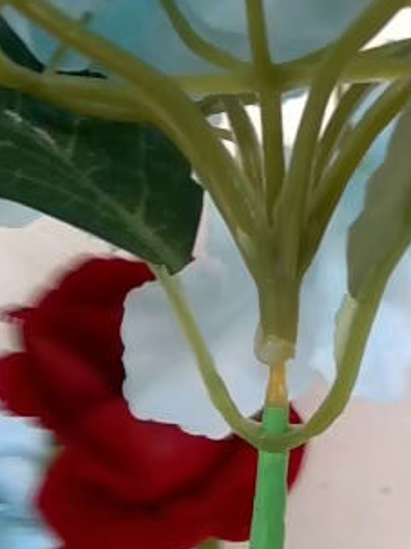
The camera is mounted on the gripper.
Q: quick q: point (x=375, y=412) under 4 inches from the cam?
A: No.
Q: which is nearer, point (x=22, y=359) or point (x=292, y=502)
A: Point (x=22, y=359).
Q: Give me the depth of point (x=381, y=433). Roughly is fine. Write numbers in words.
A: Eight inches.
Q: Identify the one closer to the camera: point (x=71, y=533) or point (x=364, y=452).
A: Point (x=71, y=533).
Q: From this vantage point, how far off is point (x=372, y=508)? Roughly is fine. Write numbers in words.
A: Eight inches.
